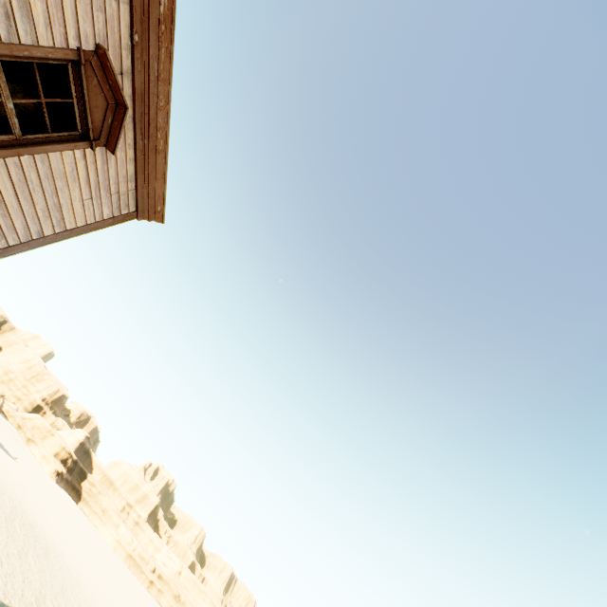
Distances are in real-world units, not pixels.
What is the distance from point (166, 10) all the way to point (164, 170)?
2303 millimetres

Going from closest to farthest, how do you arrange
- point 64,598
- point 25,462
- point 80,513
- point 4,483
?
point 64,598 → point 4,483 → point 25,462 → point 80,513

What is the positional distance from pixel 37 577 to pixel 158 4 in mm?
23441

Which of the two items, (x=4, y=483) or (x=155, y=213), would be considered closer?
(x=155, y=213)

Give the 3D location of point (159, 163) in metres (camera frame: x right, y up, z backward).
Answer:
(-2.62, 2.55, -5.52)

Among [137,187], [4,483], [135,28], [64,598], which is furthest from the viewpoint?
[4,483]

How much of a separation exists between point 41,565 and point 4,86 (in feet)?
79.3

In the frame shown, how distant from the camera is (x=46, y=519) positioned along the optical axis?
27734 millimetres

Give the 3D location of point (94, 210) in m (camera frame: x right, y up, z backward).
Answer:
(-3.68, 1.64, -5.34)

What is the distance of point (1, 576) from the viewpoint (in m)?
11.7

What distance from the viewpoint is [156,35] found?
4.14 metres

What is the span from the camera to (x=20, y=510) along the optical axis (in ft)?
70.7

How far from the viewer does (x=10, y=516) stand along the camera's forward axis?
730 inches

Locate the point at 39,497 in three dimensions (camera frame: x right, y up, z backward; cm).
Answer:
(-2864, -2103, -3291)

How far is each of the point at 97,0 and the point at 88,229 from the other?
3.27 meters

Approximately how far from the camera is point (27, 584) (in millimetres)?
13289

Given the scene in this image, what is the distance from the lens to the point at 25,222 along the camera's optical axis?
4.59m

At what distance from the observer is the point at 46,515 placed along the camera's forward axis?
95.5 ft

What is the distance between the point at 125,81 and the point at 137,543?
103 meters

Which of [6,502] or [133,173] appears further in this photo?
[6,502]

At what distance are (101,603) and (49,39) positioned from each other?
110ft

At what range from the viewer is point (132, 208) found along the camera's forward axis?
5.95 meters

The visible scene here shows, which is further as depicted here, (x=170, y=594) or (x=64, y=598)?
(x=170, y=594)
